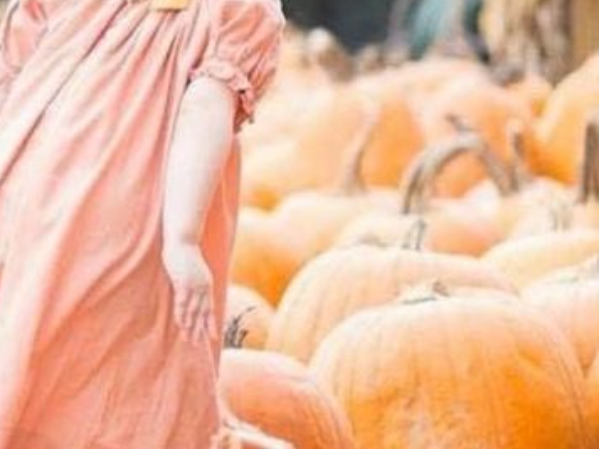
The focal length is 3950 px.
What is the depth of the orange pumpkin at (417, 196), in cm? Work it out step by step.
Edge pixels: (339, 235), (501, 234)
Actual span ≈ 30.4 cm
Span in pixels = √((501 − 339)² + (235 − 234)²) = 162 px
Distance = focal length × actual span / span in pixels = 3950 × 30.4 / 162 = 741.2 cm
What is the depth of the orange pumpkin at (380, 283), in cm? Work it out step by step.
Edge pixels: (267, 348), (491, 266)
Actual span ≈ 37.9 cm
Span in pixels = √((491 − 267)² + (348 − 266)²) = 239 px
Distance = focal length × actual span / span in pixels = 3950 × 37.9 / 239 = 626.4 cm
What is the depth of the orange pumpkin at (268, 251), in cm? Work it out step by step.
Edge pixels: (237, 223), (306, 261)
Actual span ≈ 14.9 cm
Span in pixels = √((306 − 237)² + (261 − 223)²) = 79 px
Distance = focal length × actual span / span in pixels = 3950 × 14.9 / 79 = 745.0 cm
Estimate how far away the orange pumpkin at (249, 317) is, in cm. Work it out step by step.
Edge pixels: (248, 288), (248, 348)
Actual span ≈ 10.2 cm
Span in pixels = 348 − 288 = 60 px
Distance = focal length × actual span / span in pixels = 3950 × 10.2 / 60 = 671.5 cm
